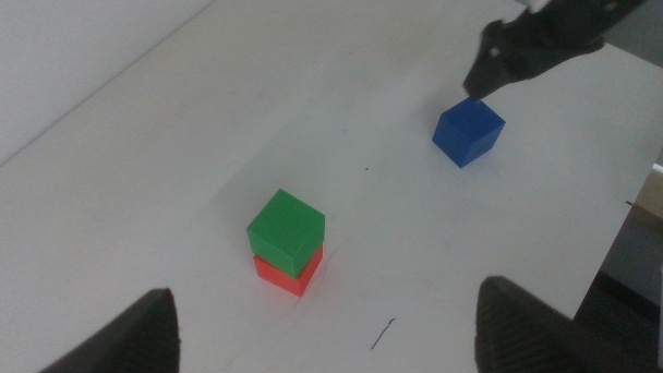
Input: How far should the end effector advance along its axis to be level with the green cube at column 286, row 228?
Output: Something like 27.8 cm.
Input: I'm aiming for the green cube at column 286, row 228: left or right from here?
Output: Left.
